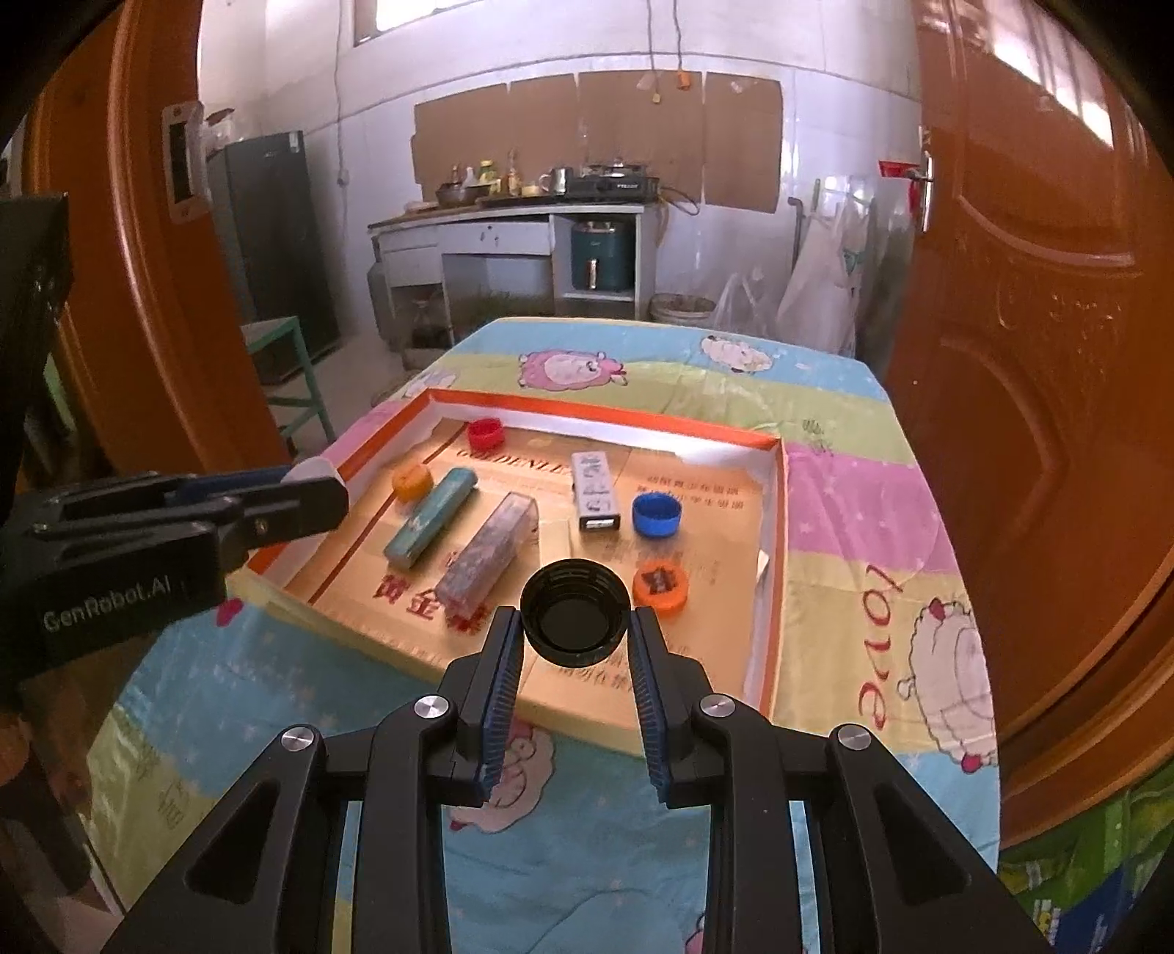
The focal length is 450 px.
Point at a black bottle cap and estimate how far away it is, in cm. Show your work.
Location: (575, 613)
Edge pixels: (567, 559), (585, 667)
Apparent span = sqrt((585 - 567)^2 + (667 - 559)^2) = 109 px
Physical span: about 3.1 cm
Distance = focal length * physical span / apparent span = 450 * 3.1 / 109 = 12.8 cm
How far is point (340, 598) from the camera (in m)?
0.250
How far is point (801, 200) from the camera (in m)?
1.467
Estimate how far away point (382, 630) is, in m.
0.232
